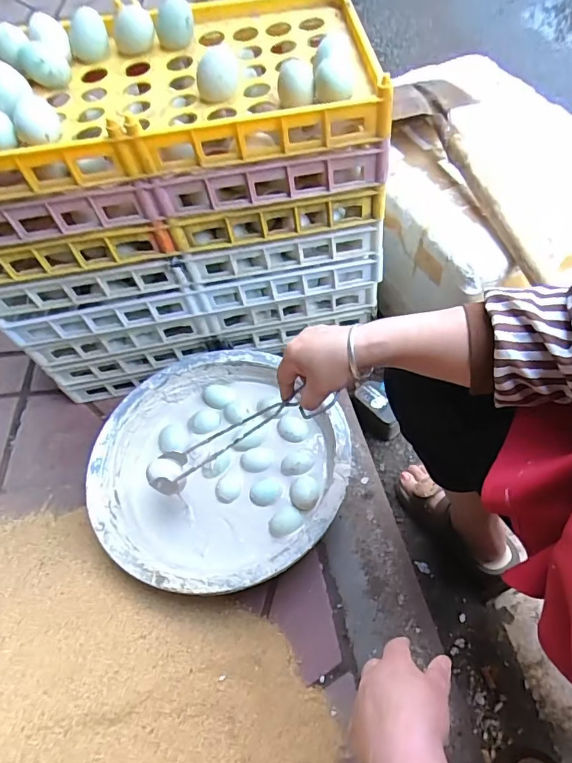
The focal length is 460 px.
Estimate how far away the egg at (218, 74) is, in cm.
55.8
